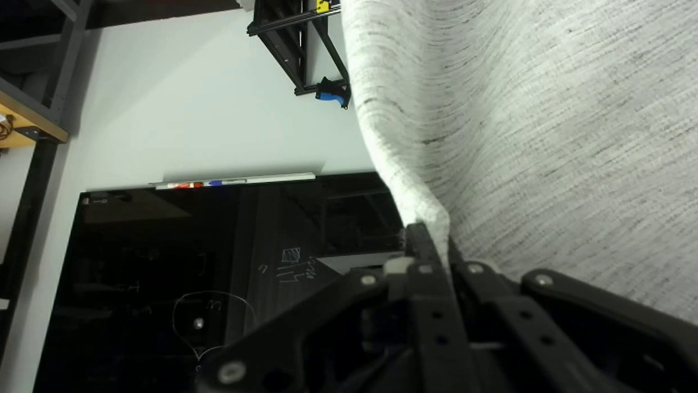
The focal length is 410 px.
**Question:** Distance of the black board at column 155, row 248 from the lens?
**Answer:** Close to 148.0 cm.

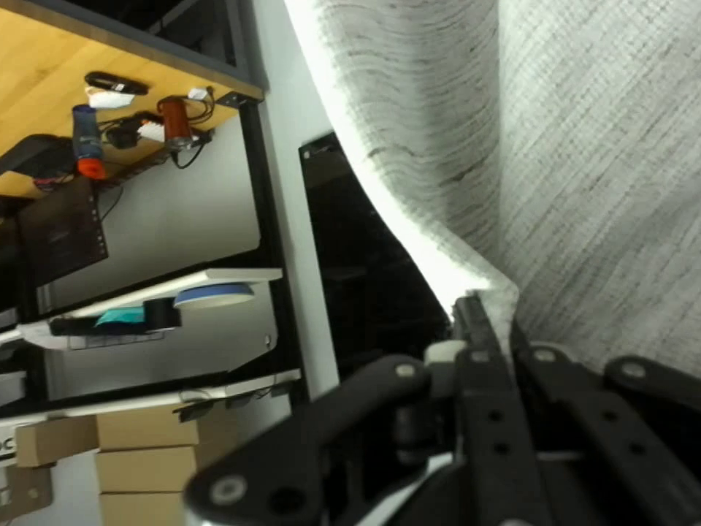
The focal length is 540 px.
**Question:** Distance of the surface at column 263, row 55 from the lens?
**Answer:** Close to 206.2 cm.

